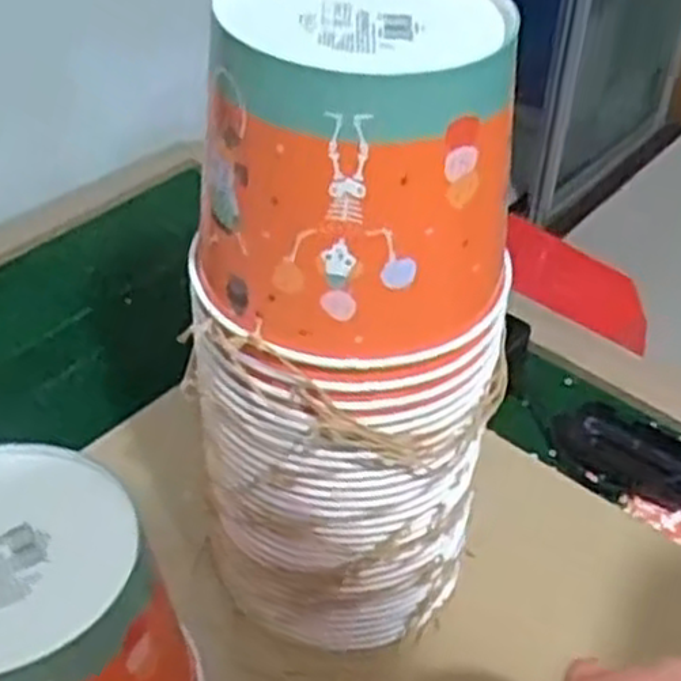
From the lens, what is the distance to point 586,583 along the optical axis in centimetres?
66.3

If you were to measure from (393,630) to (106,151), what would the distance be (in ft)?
2.558

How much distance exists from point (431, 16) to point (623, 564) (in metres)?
0.407

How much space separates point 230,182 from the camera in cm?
43.8

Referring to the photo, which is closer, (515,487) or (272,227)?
(272,227)

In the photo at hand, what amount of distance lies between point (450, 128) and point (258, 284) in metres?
0.111

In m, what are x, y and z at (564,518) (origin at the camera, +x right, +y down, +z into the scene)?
(0.160, 0.127, 0.701)

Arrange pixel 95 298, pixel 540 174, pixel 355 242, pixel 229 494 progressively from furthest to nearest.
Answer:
pixel 540 174 → pixel 95 298 → pixel 229 494 → pixel 355 242

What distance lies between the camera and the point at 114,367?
879 millimetres

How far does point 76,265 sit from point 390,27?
1.647 ft

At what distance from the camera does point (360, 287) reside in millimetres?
434

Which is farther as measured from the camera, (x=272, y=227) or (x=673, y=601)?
(x=673, y=601)

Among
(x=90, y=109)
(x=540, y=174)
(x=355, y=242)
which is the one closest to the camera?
(x=355, y=242)

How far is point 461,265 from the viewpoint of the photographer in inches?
17.69

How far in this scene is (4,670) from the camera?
403mm

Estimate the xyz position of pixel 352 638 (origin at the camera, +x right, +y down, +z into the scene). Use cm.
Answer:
(0.8, 18.5, 61.2)

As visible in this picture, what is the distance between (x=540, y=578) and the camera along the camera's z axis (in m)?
0.664

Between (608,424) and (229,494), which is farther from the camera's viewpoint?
(608,424)

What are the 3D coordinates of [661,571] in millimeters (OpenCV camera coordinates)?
(221, 159, 673)

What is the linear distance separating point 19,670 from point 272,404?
16.5 centimetres

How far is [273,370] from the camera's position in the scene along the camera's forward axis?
46.7cm

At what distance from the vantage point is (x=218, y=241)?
1.524 feet

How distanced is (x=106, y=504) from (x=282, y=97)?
0.687 ft
